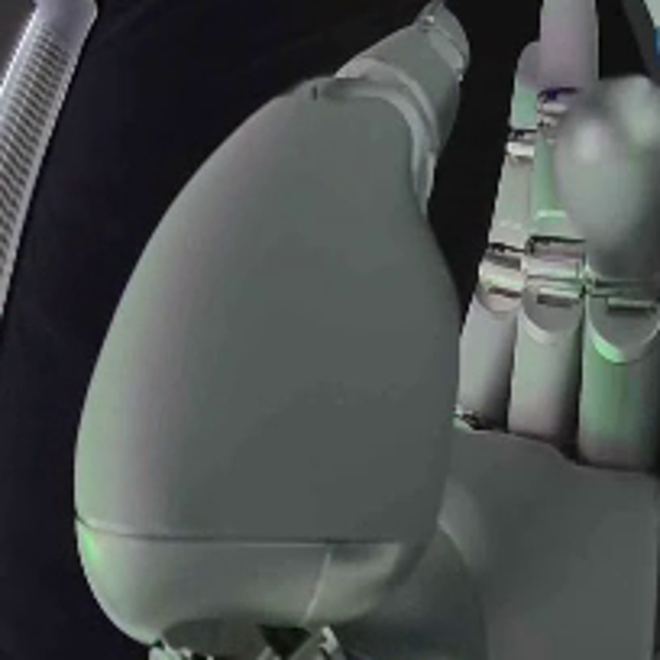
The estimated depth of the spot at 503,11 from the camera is 0.661 metres.
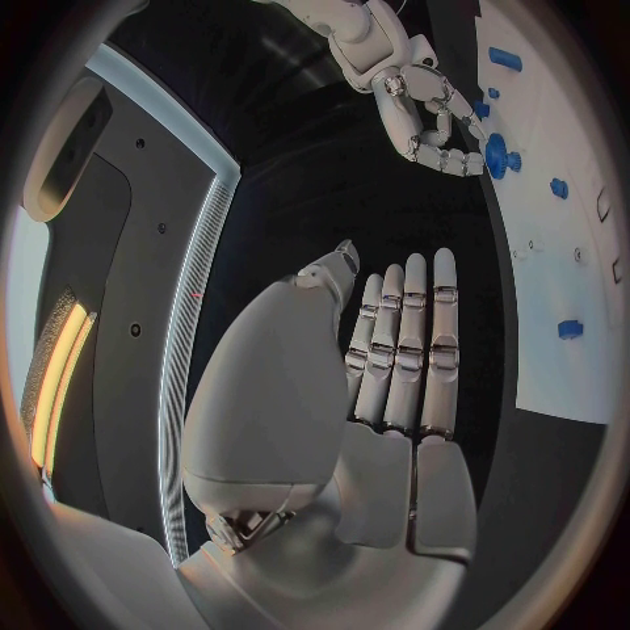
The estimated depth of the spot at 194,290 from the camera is 1.151 metres.
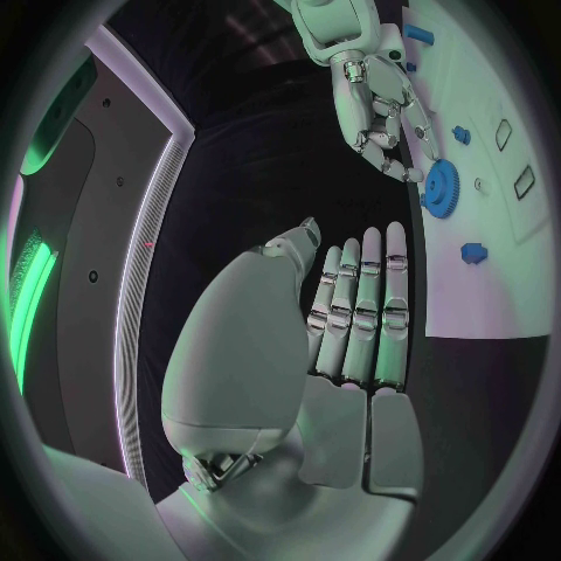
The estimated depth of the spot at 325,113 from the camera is 0.769 metres.
